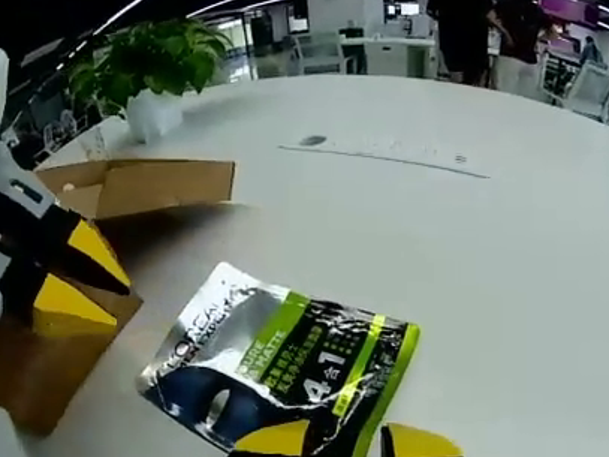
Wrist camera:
3D dist the pouch at (286, 367) to pixel (198, 182): 19 cm.
depth of the pouch at (286, 367): 18 cm.
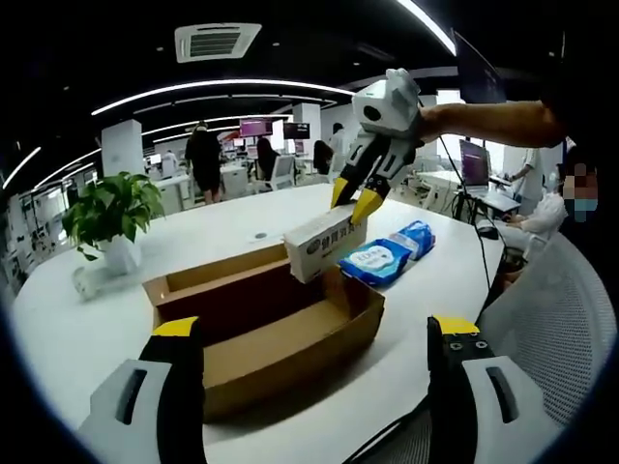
3D dist pixel (414, 173) to the blue packet at (389, 253): 448 cm.
depth of pixel (283, 126): 358 cm.
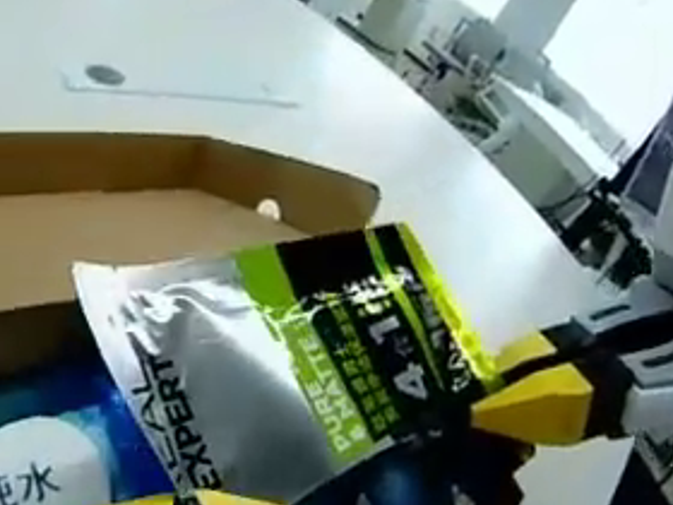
3D dist pixel (85, 458) to pixel (407, 313): 13 cm.
depth of pixel (407, 313): 19 cm.
